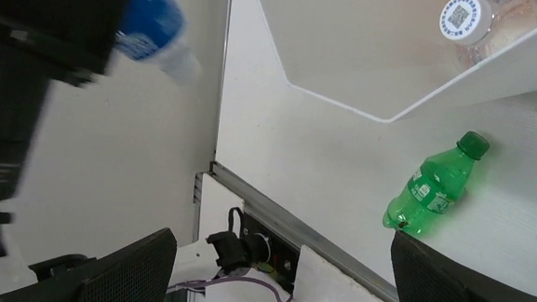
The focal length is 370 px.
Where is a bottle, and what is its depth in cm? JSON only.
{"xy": [437, 185], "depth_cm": 42.2}
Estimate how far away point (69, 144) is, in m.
0.750
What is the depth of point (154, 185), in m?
0.917
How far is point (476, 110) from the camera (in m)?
0.431
